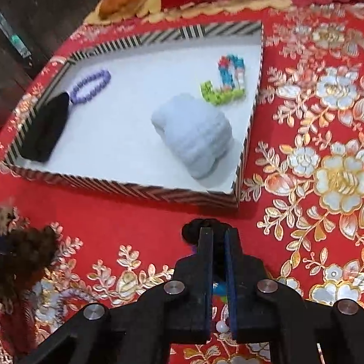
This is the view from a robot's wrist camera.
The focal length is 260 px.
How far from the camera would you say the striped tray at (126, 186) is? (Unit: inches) 8.0 in
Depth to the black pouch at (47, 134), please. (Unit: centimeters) 29.2 cm
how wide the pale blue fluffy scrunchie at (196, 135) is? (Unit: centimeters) 5.1 cm
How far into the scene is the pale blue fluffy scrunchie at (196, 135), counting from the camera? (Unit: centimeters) 19.7 cm
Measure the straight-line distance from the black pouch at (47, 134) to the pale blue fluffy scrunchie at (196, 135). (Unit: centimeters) 23.1 cm
